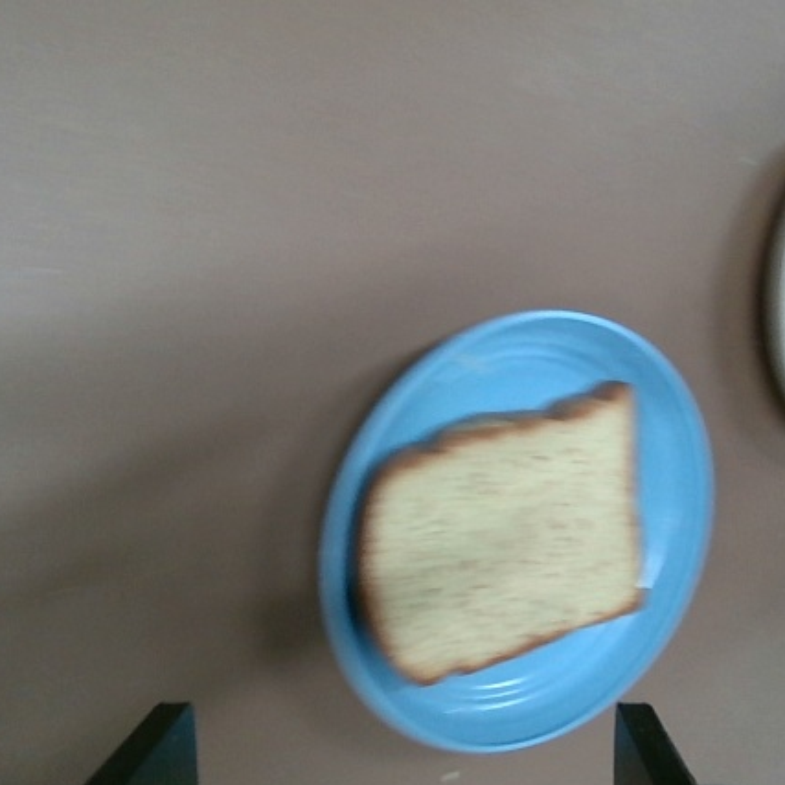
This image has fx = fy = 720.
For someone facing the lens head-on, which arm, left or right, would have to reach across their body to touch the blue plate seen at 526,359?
right
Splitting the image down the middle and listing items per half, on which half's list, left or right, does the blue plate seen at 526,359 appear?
right
